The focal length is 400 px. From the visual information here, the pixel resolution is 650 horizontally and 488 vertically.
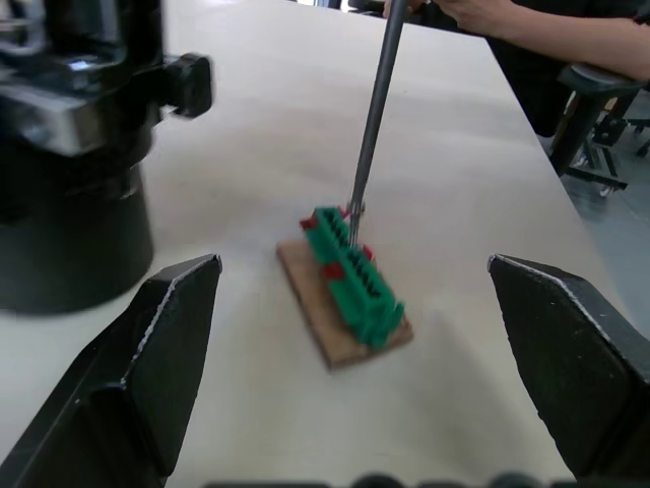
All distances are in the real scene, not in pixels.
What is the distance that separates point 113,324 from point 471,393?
8.5 centimetres

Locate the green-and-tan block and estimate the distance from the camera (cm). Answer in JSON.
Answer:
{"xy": [351, 286], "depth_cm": 10.8}

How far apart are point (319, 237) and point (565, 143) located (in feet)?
2.973

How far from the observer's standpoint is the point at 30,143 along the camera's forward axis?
0.240 feet

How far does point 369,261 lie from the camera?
0.374 feet

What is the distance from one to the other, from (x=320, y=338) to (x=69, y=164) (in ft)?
0.234

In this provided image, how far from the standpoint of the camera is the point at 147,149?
3.82 inches

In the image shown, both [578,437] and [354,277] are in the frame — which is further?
[354,277]

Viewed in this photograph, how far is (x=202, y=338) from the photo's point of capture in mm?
91

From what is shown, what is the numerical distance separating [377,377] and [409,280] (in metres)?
0.040

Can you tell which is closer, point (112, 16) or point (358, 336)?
point (112, 16)

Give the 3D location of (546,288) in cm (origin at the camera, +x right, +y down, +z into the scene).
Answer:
(4.2, 0.8, 7.5)

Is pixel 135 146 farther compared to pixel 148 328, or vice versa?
pixel 135 146

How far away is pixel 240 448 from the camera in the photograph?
0.084 meters

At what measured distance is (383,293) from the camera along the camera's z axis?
0.106 meters

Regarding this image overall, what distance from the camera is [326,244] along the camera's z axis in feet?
0.396

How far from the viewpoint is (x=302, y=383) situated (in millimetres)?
99

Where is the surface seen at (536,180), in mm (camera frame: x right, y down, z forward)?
(110, -33, 206)
